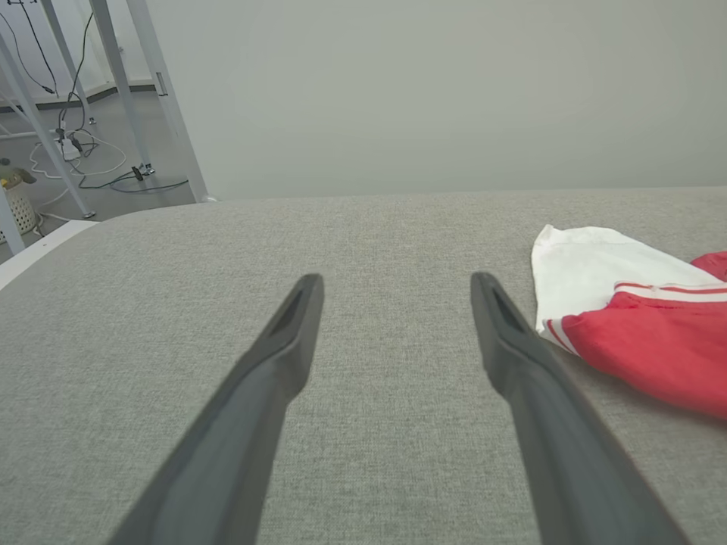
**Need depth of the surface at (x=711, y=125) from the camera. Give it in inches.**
approximately 20.9 in

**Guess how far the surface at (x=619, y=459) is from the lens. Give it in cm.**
approximately 5.5 cm

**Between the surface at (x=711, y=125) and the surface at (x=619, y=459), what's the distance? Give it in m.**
approximately 0.747 m

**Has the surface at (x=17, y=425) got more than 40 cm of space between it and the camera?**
no

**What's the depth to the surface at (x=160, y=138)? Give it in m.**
approximately 1.835 m

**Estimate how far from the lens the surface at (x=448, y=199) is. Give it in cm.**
approximately 38.9 cm

